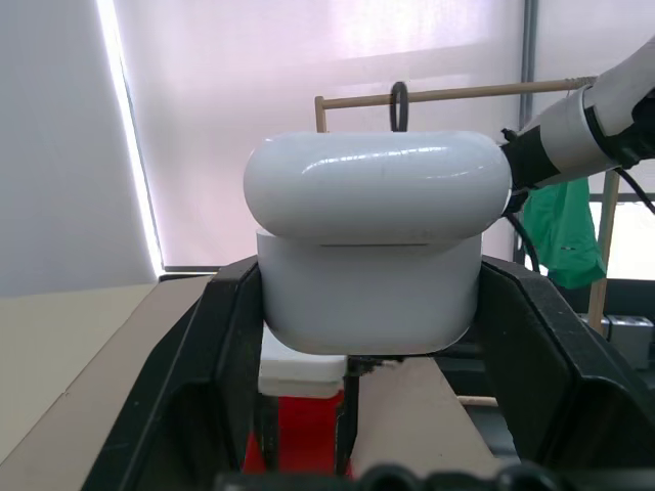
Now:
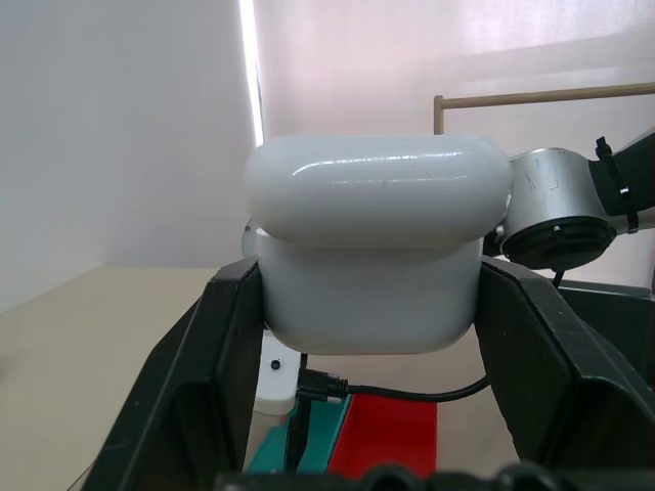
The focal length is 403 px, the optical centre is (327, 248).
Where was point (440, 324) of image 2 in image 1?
on the gripper
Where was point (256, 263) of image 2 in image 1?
on the gripper
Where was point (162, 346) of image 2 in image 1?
on the gripper
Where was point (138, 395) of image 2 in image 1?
on the gripper
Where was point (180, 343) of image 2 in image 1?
on the gripper
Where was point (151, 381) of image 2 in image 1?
on the gripper
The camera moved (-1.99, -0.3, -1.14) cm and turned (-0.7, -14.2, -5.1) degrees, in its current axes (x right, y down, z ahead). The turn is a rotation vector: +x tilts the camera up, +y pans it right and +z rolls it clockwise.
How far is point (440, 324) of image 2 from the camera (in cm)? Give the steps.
Same point in image 1: it moves with the camera, so can't triangulate
Estimated depth ≈ 8.9 cm
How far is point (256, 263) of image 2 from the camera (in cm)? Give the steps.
Same point in image 1: it moves with the camera, so can't triangulate
Estimated depth ≈ 9.4 cm
